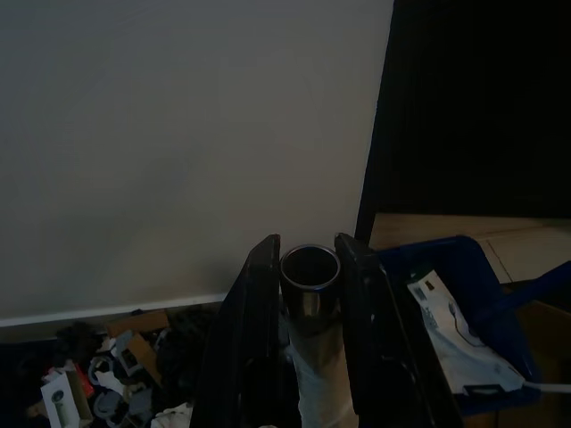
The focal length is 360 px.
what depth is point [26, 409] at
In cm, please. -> 48.2 centimetres
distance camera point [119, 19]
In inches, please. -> 9.9 inches
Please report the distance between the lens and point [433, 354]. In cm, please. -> 6.6 centimetres
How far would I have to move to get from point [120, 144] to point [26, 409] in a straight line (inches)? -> 16.6 inches
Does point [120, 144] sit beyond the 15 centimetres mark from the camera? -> yep
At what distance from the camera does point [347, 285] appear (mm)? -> 86 millimetres
